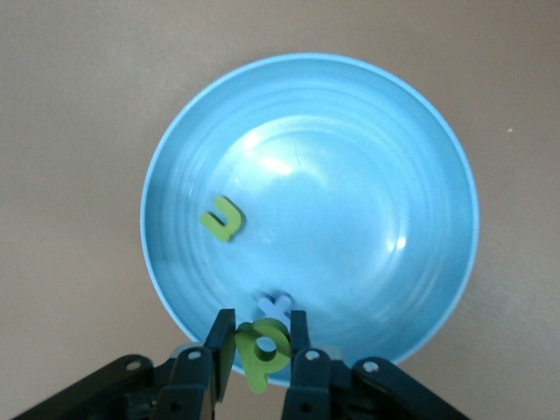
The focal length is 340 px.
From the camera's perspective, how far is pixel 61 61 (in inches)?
8.72

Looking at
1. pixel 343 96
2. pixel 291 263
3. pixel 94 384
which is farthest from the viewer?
pixel 291 263

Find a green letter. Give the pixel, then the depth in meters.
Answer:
(262, 348), 0.156 meters

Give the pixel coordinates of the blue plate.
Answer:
(437, 167)

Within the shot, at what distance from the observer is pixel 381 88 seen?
192mm

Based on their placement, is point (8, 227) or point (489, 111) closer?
point (489, 111)

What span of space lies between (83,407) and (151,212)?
0.431 ft

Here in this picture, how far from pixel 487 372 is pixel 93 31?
347mm

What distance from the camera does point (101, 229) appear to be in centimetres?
23.3

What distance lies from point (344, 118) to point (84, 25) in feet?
0.59

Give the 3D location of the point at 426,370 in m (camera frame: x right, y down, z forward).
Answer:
(0.099, 0.108, 0.231)

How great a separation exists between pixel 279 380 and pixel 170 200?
0.13 meters

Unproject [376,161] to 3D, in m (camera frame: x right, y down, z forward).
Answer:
(0.058, -0.032, 0.209)

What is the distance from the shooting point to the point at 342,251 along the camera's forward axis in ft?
0.72

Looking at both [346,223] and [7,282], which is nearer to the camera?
[346,223]

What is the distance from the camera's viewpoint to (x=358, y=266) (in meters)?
0.22

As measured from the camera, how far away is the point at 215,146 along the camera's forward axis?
0.21m

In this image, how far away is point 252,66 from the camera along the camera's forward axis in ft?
0.63

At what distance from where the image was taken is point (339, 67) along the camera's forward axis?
7.52 inches
